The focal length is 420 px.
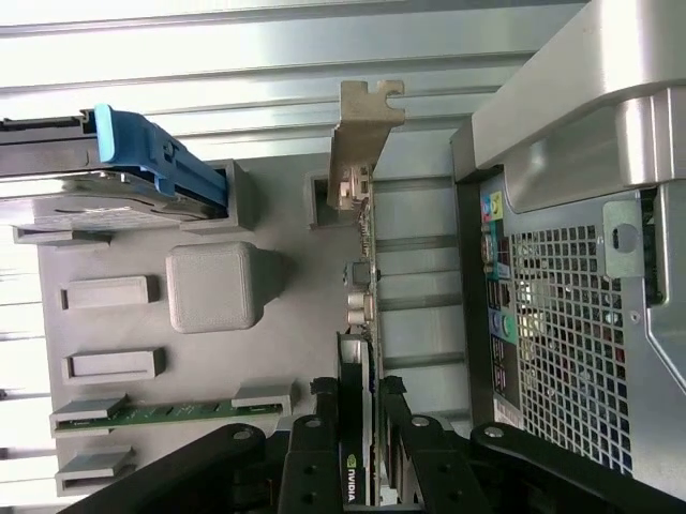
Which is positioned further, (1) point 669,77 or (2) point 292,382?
(2) point 292,382

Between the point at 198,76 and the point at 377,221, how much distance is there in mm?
154

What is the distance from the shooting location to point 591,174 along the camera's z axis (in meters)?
0.154

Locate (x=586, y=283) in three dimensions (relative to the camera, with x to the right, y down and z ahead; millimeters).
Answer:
(96, 8, 164)

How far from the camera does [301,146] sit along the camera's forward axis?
11.11 inches

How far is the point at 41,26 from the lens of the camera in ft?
0.912

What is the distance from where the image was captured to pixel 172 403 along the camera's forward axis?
0.905 ft

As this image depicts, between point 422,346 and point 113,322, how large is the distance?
0.205 meters

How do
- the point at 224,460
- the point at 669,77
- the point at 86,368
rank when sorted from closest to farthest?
the point at 224,460
the point at 669,77
the point at 86,368

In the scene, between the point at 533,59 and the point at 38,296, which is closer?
the point at 533,59

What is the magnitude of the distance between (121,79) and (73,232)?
0.113 m

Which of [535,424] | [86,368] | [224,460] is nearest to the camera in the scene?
[224,460]

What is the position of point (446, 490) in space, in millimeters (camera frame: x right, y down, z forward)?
(20, 43, 79)

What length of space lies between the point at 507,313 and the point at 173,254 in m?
0.185

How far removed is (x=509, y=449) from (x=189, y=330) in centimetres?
9.9

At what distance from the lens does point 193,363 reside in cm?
27.6

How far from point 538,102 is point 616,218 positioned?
5.6cm

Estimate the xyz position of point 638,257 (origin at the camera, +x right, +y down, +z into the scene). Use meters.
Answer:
(0.093, -0.002, 0.131)

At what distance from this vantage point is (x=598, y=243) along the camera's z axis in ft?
0.502

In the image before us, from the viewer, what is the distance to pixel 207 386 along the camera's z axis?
10.90 inches

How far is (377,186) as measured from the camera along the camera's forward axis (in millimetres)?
285

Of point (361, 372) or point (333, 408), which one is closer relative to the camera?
point (333, 408)

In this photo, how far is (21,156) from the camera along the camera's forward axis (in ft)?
0.408
